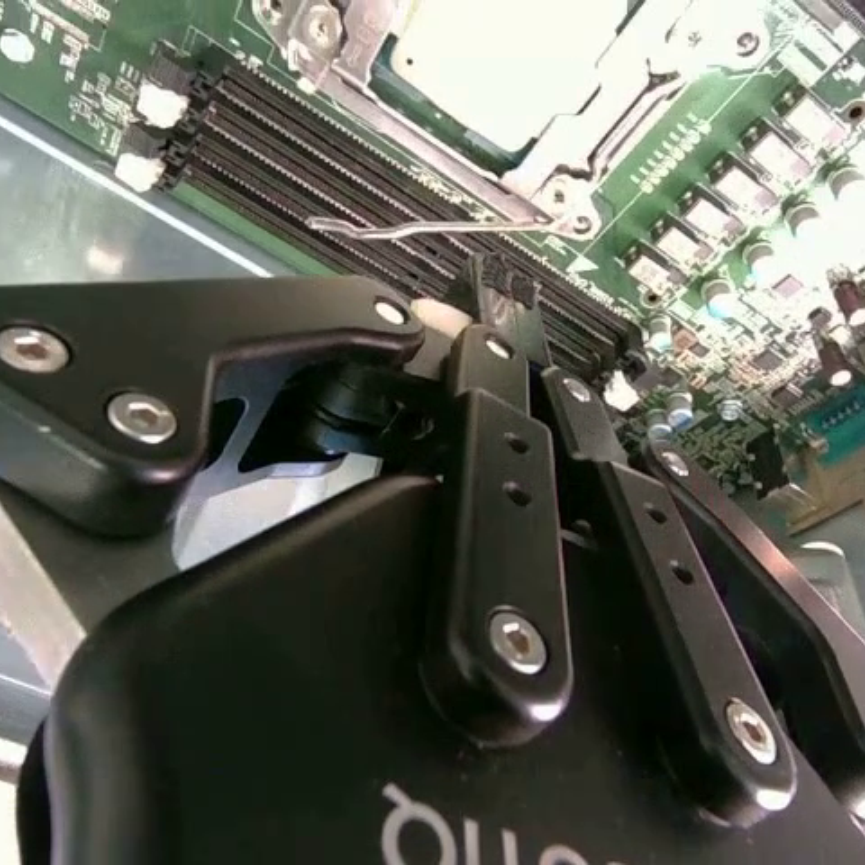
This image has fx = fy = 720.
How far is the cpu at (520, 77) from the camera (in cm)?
16.8
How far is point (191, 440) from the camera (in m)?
0.076
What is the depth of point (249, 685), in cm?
6.0
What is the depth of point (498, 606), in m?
0.072
